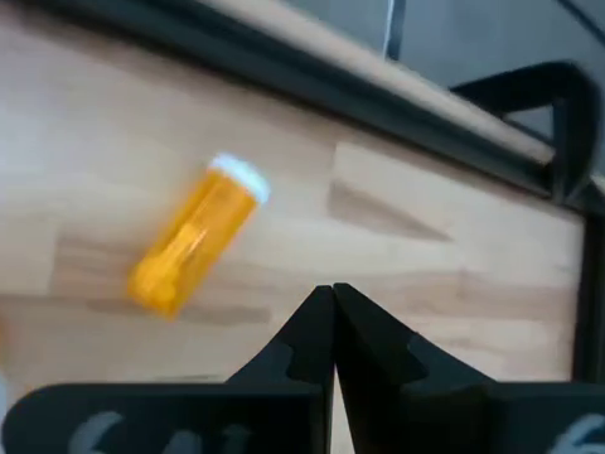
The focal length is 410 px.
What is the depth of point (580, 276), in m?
0.372
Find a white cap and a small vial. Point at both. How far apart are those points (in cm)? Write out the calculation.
White cap: at (226, 163), depth ≈ 16.0 cm
Small vial: at (231, 193), depth ≈ 15.6 cm
Offset in the image plane ≈ 1.3 cm
Depth offset = 16.0 - 15.6 = 0.4 cm
Total distance = sqrt(offset in the image plane^2 + depth offset^2) = sqrt(1.3^2 + 0.4^2) = 1.4 cm
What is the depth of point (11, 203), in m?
0.132
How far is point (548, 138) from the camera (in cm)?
30.5
